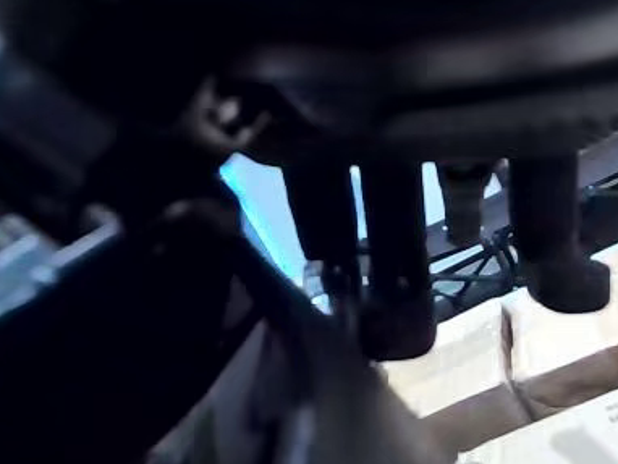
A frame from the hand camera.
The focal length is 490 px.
Please verify whether the lens is less than 2in from the spot at pixel x=325, y=354. Reply YES or NO.
NO
Tell me the distance between the camera and the spot at pixel x=296, y=401.
about 2.8in
How far does the camera sit from the spot at pixel x=279, y=387?
about 2.8in
